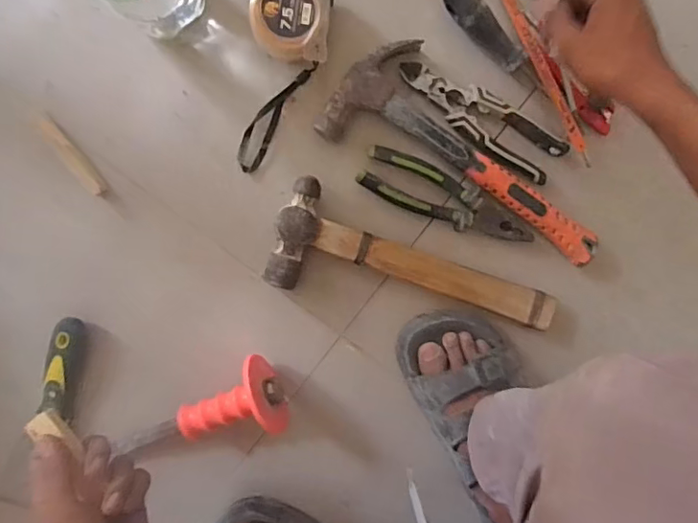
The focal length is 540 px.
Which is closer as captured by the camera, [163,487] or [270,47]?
[270,47]

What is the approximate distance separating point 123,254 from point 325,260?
0.194m

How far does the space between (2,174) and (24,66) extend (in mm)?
103

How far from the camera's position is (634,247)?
1.856 feet

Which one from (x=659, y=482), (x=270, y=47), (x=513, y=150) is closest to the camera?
(x=659, y=482)

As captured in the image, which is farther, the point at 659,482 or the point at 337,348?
the point at 337,348

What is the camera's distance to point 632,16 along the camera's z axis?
380 millimetres

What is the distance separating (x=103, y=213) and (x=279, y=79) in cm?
21.2

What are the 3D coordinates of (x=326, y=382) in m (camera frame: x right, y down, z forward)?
(-0.023, 0.128, 0.571)

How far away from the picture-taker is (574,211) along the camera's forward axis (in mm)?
555

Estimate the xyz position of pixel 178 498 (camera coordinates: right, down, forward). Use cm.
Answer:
(-17.2, 24.1, 56.0)

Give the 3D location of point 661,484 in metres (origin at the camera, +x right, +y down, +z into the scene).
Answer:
(0.082, 0.059, 0.135)

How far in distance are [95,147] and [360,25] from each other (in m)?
0.281

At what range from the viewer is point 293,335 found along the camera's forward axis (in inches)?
22.23

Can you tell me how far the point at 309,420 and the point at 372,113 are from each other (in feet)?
1.070

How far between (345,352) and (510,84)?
1.080 ft

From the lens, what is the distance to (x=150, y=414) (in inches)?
21.64

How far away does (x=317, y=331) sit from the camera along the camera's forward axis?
1.859 feet

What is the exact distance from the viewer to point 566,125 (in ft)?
1.770

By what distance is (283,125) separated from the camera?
53.8 centimetres

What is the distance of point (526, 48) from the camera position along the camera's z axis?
0.532m

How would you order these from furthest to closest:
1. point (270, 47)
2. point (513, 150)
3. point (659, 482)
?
1. point (513, 150)
2. point (270, 47)
3. point (659, 482)

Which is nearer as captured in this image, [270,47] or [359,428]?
[270,47]
